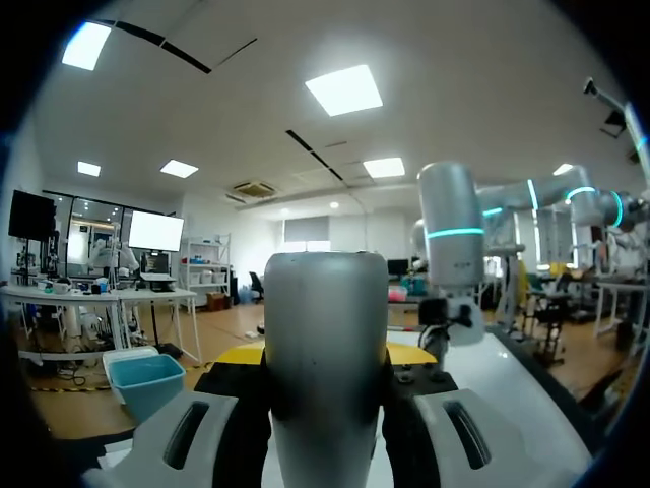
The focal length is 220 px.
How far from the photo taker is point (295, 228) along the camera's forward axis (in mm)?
6102

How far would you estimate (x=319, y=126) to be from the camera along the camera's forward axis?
7.433 ft

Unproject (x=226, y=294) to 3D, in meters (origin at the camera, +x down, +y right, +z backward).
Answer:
(1.000, -2.423, -4.583)

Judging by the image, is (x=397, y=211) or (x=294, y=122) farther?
(x=397, y=211)

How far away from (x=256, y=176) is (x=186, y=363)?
3222 millimetres

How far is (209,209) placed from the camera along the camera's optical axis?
15.201ft

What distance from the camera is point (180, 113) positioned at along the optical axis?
5.220ft

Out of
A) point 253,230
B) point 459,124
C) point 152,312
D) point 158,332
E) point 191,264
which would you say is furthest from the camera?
point 253,230

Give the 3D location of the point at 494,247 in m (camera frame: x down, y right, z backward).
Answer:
(-0.039, 1.526, -1.583)

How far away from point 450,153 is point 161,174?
4924 mm

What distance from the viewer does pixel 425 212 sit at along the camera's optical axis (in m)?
0.305

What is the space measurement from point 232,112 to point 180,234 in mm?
1443

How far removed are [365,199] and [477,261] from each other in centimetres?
458.5

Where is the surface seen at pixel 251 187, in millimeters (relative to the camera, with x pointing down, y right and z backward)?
(-1327, -1631, -4112)

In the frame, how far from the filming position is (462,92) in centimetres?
137.5

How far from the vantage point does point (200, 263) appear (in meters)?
3.964

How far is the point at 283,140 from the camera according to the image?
255.2 centimetres

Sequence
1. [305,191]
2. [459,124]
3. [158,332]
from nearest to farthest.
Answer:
[459,124]
[158,332]
[305,191]

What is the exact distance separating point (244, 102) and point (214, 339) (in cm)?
290.3

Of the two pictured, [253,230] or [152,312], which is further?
[253,230]

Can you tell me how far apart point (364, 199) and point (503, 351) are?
14.683 ft

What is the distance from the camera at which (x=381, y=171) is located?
340.5cm

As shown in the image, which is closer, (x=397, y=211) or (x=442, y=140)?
(x=442, y=140)
